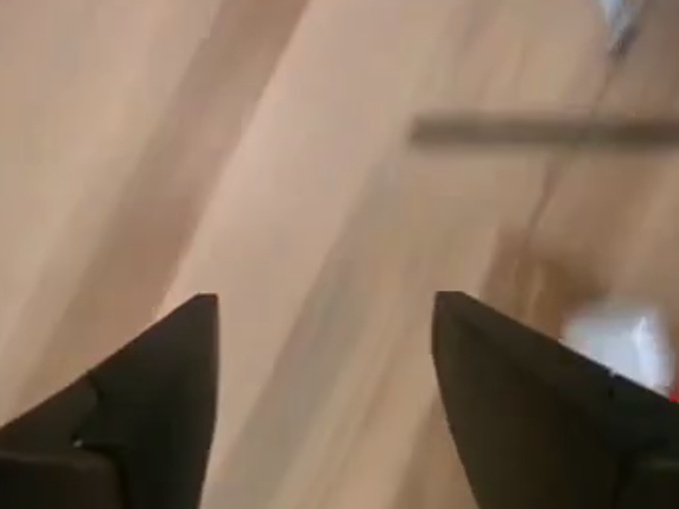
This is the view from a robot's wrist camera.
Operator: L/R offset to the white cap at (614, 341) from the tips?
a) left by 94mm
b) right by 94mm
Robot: b)
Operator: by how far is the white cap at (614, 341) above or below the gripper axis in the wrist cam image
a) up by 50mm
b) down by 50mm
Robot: b)
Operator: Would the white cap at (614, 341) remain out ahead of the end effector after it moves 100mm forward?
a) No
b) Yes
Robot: a)
